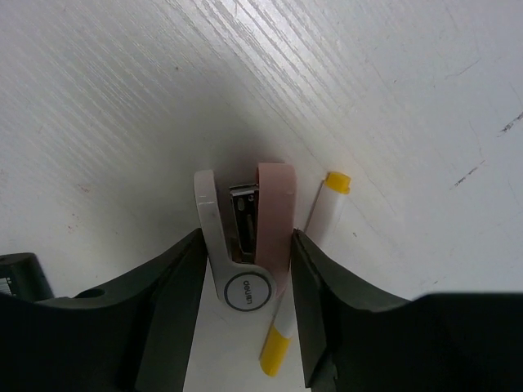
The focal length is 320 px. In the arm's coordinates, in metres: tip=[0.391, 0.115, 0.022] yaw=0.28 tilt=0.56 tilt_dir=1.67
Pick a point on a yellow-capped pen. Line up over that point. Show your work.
Yellow-capped pen: at (329, 203)
Where the gripper would land: (248, 236)
Error right in the image: about 0.039 m
Error up in the image: about 0.015 m
Image right, in the arm's axes = (cos(yaw), sin(yaw)) = (cos(0.28), sin(0.28)) = (0.961, 0.276)
Image up, in the arm's axes = (-sin(yaw), cos(yaw)) = (-0.276, 0.961)
Move = error right * image right + error up * image up = 0.039 * (0.961, 0.276) + 0.015 * (-0.276, 0.961) = (0.033, 0.025) m
Goal = tip + move = (0.391, 0.115) + (0.033, 0.025) = (0.424, 0.140) m
Length of the move = sqrt(0.033^2 + 0.025^2) = 0.041 m
Lined up to begin with (within 0.02 m)? 0.041 >= 0.02, so no
